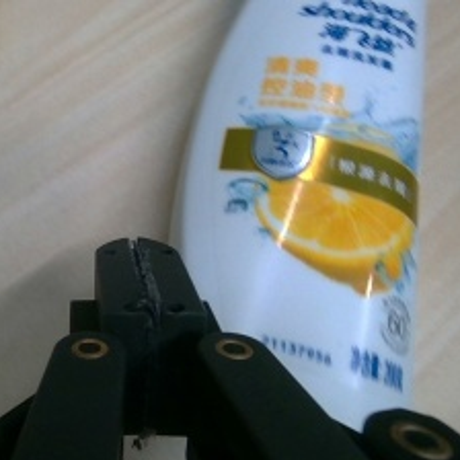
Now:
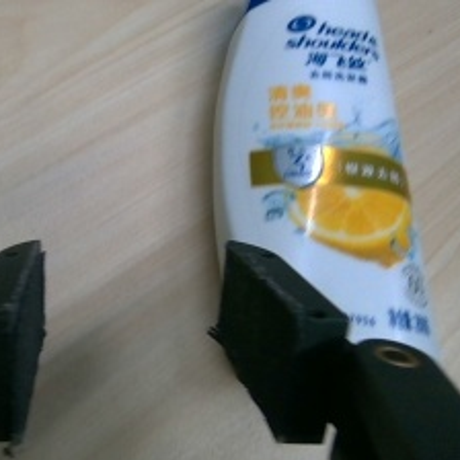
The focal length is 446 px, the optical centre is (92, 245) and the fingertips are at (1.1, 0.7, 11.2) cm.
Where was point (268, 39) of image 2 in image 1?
[282, 2]
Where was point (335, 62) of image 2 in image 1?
[357, 39]
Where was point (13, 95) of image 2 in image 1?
out of view
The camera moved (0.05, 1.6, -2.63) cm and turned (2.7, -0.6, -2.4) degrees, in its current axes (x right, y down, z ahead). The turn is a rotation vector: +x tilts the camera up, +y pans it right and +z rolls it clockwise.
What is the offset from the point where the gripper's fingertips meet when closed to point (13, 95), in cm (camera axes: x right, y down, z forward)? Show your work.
Same point in image 1: out of view, so can't triangulate
Depth by eye ~ 16.7 cm
Right of the camera = (x - centre x) * depth / focal length = (13 - 92) * 16.7 / 446 = -3.0 cm
Down from the camera = (y - centre y) * depth / focal length = (95 - 245) * 16.7 / 446 = -5.6 cm
Offset = (right, down, depth) - fingertips = (-3.0, -5.6, 16.7) - (1.1, 0.7, 11.2) = (-4.1, -6.3, 5.5) cm
Between the fingers? no
